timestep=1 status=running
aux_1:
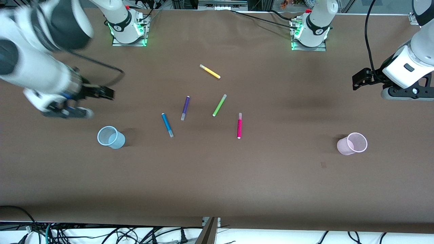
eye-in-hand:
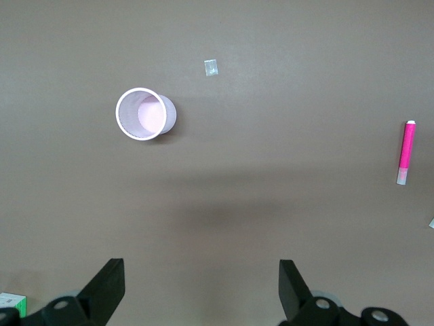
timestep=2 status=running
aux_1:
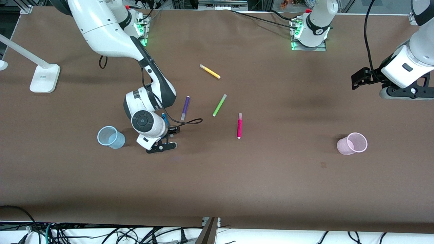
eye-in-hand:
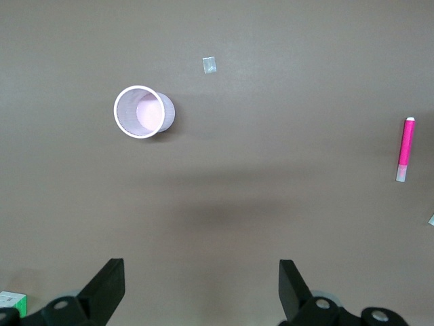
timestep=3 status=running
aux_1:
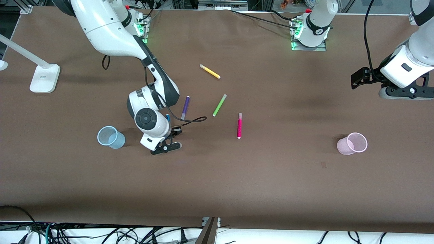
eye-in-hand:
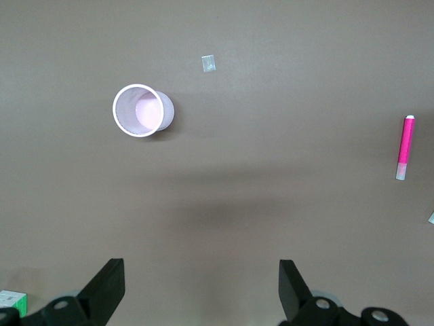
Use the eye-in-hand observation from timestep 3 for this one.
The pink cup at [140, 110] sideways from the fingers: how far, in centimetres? 15.1 centimetres to the left.
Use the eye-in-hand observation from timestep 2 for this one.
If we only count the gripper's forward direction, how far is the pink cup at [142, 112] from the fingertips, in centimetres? About 38.7 centimetres.
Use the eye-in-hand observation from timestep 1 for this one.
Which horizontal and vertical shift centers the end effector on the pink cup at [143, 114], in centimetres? 14.4 centimetres to the left, 13.4 centimetres up.
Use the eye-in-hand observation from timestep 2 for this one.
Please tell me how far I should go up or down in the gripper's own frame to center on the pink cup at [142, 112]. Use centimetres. 13.8 centimetres up.
